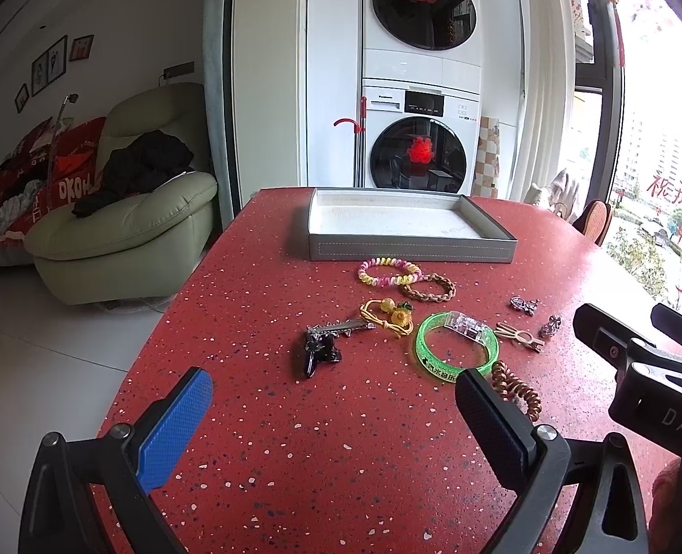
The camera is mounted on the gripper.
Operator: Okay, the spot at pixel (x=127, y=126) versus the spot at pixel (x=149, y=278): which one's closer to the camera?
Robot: the spot at pixel (x=149, y=278)
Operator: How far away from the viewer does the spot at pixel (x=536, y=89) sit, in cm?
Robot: 92.8 cm
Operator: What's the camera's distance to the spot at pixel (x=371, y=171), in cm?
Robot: 135.9 cm
